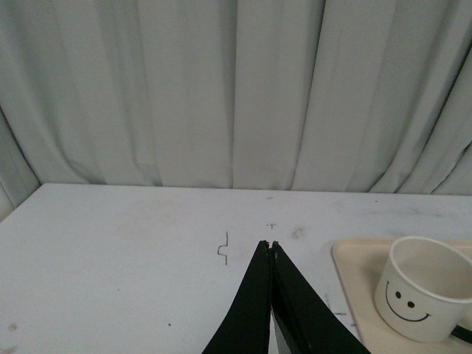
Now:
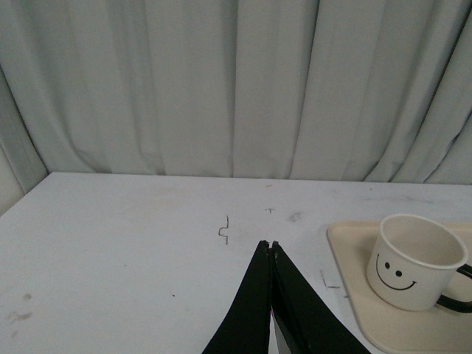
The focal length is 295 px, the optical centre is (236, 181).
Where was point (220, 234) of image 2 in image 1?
[219, 253]
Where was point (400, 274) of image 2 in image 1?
[412, 306]
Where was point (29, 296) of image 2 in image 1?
[15, 327]
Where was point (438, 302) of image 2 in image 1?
[452, 334]
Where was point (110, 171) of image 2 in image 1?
[105, 182]
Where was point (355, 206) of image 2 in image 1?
[361, 220]
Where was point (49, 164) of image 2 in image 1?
[40, 175]
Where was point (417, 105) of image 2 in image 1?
[426, 115]
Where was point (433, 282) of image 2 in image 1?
[449, 316]
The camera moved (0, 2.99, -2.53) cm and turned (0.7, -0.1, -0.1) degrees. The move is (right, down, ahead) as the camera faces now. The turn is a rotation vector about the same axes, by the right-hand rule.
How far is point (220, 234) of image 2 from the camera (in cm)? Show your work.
Match in image 1: (219, 253)
Lens distortion: small
With the camera's turn undone = (219, 253) rotated by (-0.7, 0.1, 0.1) degrees = (219, 257)
Shift in y = 257 - 234 = 23 px
Pixels from centre = 257 - 181 = 76 px
Depth = (focal length · move down - pixels from centre · move ahead) / shift = (295 · 2.99 - 76 · (-2.53)) / 23 = (882.05 - (-192.28)) / 23 = 1074.33 / 23 = 46.7 cm
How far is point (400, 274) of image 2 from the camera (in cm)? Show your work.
Match in image 1: (412, 306)
Lens distortion: small
With the camera's turn undone = (412, 306) rotated by (-0.7, 0.1, 0.1) degrees = (413, 311)
Shift in y = 311 - 274 = 37 px
Pixels from centre = 311 - 181 = 130 px
Depth = (focal length · move down - pixels from centre · move ahead) / shift = (295 · 2.99 - 130 · (-2.53)) / 37 = (882.05 - (-328.9)) / 37 = 1210.95 / 37 = 32.7 cm
